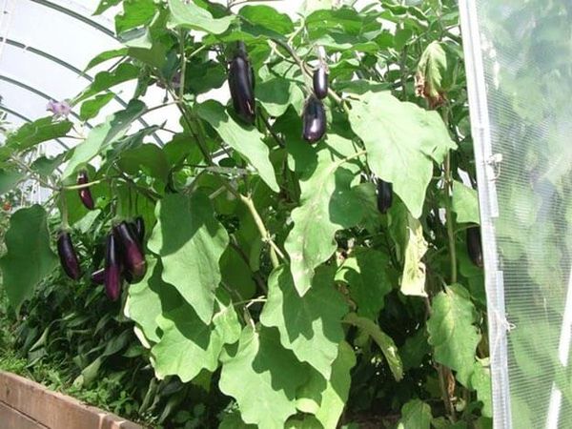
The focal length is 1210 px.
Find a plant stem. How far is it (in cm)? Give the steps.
Location: (450, 219)
Opposite edges: (447, 153), (454, 282)
Apparent span = √((454 − 447)² + (282 − 153)²) = 129 px
Real span ≈ 26.8 cm
Depth = focal length × real span ÷ apparent span = 1210 × 26.8 ÷ 129 = 251.4 cm
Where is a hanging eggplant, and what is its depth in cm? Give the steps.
Location: (242, 85)
Opposite edges: (238, 43), (247, 123)
Apparent span = √((247 − 238)² + (123 − 43)²) = 81 px
Real span ≈ 15.7 cm
Depth = focal length × real span ÷ apparent span = 1210 × 15.7 ÷ 81 = 234.5 cm
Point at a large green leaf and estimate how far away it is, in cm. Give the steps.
Location: (322, 213)
Opposite edges: (297, 291), (343, 138)
Apparent span = √((343 − 297)² + (291 − 138)²) = 160 px
Real span ≈ 30.3 cm
Depth = focal length × real span ÷ apparent span = 1210 × 30.3 ÷ 160 = 229.1 cm
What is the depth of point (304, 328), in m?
2.329
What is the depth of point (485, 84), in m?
2.051
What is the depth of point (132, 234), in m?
2.494
